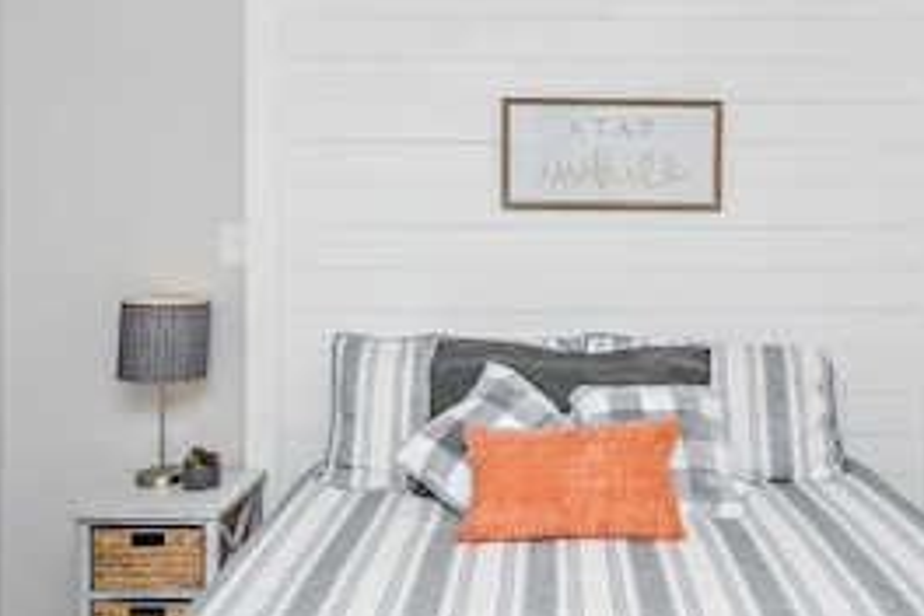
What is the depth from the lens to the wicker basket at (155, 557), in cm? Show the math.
Opposite edges: (89, 559), (206, 559)
True span across the view: about 29.2 cm
Apparent span = 206 - 89 = 117 px
Focal length: about 1100 px
Distance = focal length * true span / apparent span = 1100 * 29.2 / 117 = 274.5 cm
